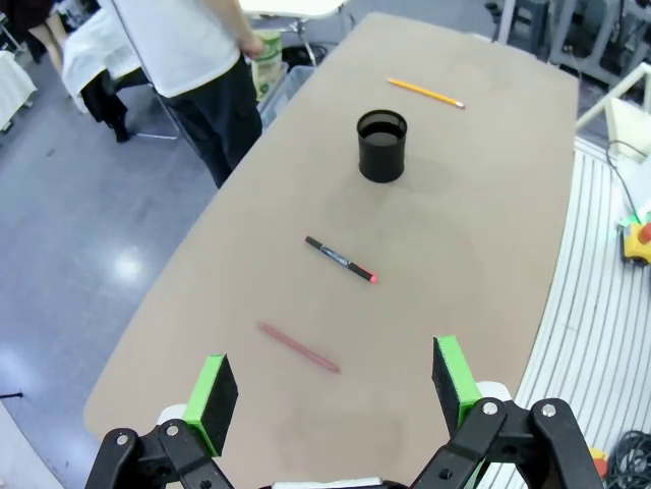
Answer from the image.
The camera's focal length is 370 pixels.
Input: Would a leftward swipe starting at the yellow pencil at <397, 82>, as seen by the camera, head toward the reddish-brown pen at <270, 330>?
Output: yes
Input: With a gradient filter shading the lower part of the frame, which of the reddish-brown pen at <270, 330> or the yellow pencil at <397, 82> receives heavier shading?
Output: the reddish-brown pen
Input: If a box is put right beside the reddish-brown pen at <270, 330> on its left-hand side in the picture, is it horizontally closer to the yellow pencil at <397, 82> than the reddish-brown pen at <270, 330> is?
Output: no
